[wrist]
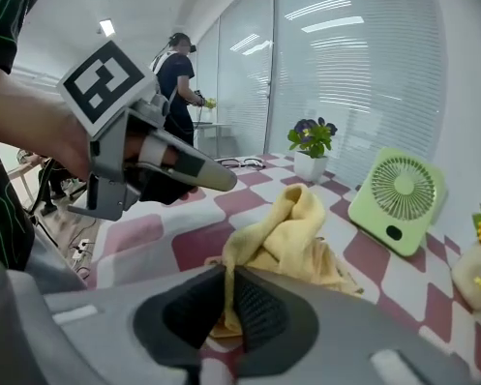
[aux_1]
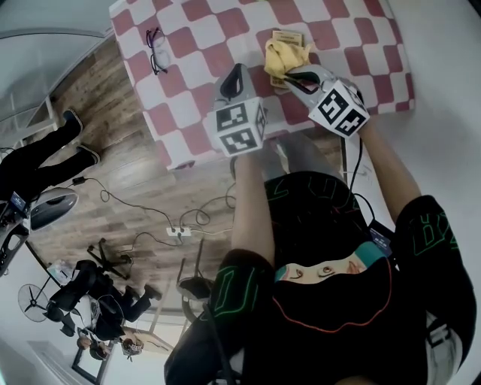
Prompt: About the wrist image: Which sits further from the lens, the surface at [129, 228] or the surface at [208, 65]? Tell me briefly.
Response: The surface at [208, 65], it's more distant.

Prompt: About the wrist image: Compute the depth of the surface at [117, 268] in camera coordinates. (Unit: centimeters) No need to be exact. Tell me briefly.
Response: Estimated at 11 centimeters.

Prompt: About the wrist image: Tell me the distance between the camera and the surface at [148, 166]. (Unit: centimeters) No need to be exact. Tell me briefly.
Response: The camera is 11 centimeters from the surface at [148, 166].

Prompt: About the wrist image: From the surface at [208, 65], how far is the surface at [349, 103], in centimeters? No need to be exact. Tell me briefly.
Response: Looks like 203 centimeters.

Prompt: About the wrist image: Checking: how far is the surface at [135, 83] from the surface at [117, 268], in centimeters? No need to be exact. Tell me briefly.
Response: Estimated: 17 centimeters.

